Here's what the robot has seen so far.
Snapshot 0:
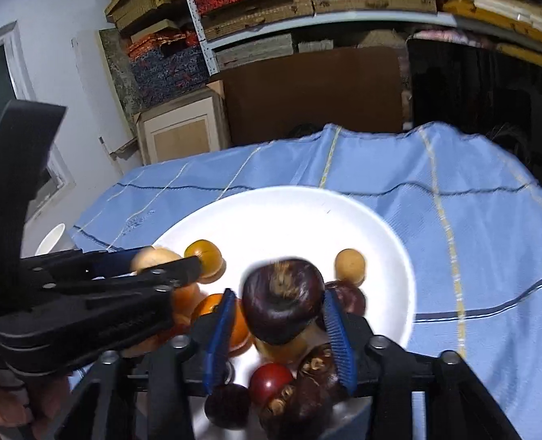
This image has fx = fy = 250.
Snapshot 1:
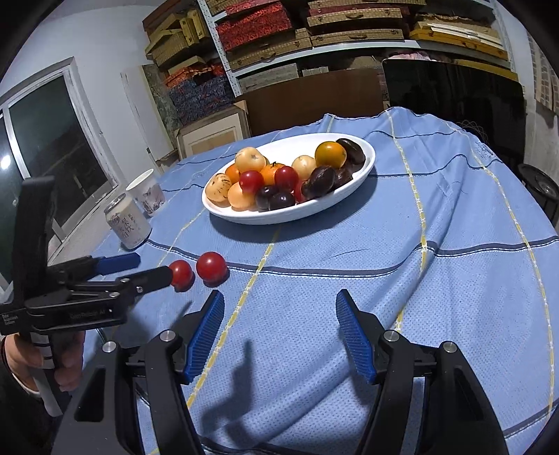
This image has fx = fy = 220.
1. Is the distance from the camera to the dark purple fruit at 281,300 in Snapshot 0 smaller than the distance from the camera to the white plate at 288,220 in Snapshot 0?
yes
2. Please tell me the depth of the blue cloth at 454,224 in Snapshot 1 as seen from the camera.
It's about 16.4 cm away.
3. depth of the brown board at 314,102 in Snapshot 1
Estimated at 105.8 cm.
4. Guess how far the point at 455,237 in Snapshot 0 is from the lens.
Somewhere near 20.0 cm.
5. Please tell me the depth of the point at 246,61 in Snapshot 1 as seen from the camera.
It's about 98.1 cm away.
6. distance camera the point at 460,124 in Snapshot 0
Maybe 75.0 cm.
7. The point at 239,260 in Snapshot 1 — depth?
The camera is 22.4 cm from the point at 239,260 in Snapshot 1.
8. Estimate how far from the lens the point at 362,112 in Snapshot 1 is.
Looks like 101.1 cm.
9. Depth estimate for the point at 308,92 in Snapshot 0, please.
I'd say 99.9 cm.
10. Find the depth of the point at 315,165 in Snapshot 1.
The point at 315,165 in Snapshot 1 sits about 24.9 cm away.
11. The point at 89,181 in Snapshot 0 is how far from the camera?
It's 114.0 cm away.
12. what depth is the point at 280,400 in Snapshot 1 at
10.1 cm.
